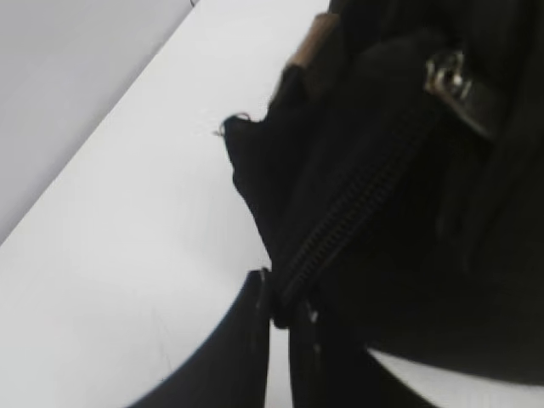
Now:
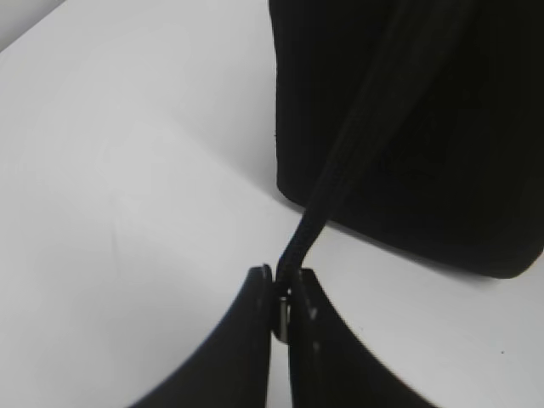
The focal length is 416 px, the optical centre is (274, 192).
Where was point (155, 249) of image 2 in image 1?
hidden
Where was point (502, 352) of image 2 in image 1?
out of view
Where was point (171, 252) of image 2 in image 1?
hidden
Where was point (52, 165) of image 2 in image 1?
[88, 309]
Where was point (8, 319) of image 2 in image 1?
out of view
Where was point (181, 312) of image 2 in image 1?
out of view
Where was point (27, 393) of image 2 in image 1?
out of view
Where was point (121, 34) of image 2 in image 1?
[132, 172]
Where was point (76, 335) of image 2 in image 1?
out of view
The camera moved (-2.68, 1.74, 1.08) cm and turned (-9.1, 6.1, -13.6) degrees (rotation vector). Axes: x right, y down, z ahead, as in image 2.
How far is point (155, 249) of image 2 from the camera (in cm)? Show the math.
In image 1: hidden, so can't triangulate
Estimated depth ≈ 24.4 cm
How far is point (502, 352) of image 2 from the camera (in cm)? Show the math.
In image 1: out of view, so can't triangulate
Estimated depth ≈ 20.0 cm
